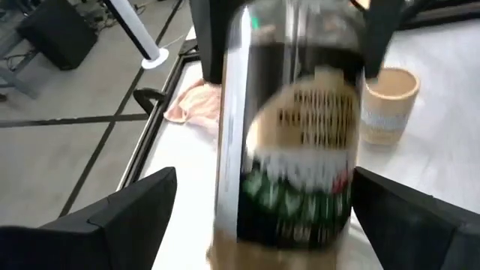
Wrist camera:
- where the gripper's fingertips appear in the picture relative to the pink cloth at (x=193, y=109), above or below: below
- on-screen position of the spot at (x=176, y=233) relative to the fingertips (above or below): below
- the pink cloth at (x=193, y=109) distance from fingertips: 37 centimeters
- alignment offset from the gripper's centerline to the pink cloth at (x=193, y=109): 10 centimeters left, then 5 centimeters down
